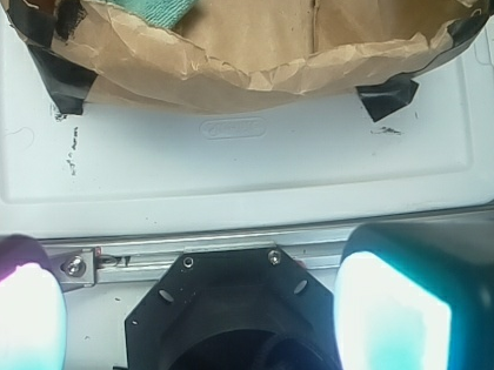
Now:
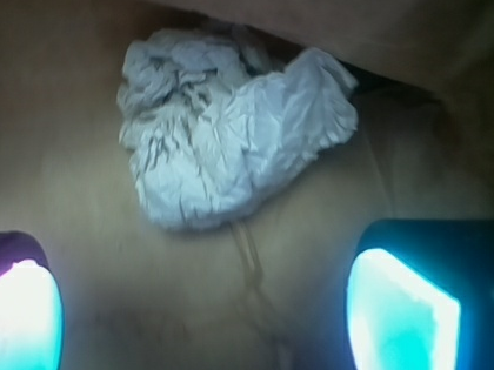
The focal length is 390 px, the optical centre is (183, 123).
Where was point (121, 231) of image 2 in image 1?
out of view
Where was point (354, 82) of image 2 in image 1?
out of view
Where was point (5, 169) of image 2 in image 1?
out of view
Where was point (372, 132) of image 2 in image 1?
out of view
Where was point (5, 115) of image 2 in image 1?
out of view
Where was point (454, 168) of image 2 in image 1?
out of view
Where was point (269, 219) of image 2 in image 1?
out of view
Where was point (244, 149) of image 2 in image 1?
out of view
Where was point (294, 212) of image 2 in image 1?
out of view
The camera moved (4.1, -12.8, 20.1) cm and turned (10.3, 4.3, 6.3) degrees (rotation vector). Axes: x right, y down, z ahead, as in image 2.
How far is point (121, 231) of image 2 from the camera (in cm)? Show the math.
In image 1: out of view, so can't triangulate
Depth ≈ 13.2 cm
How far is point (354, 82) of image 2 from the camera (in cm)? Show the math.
In image 1: out of view, so can't triangulate
Depth ≈ 8.8 cm
